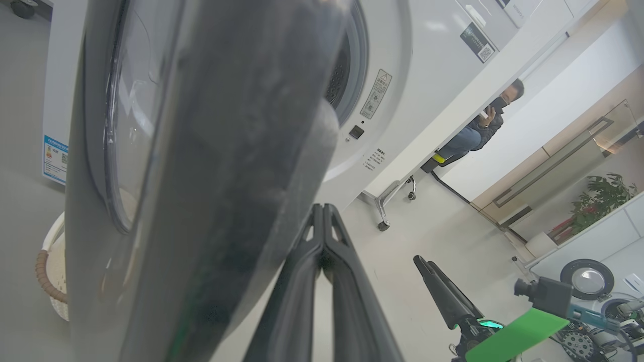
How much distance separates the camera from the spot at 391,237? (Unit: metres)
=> Around 1.285 m
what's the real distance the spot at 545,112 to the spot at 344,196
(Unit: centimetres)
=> Around 312.0 cm
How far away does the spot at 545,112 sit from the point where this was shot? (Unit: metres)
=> Around 2.502 m
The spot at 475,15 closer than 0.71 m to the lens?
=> Yep
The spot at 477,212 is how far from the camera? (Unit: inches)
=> Around 126.4 in
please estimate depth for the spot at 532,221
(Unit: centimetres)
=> Around 306.4 cm
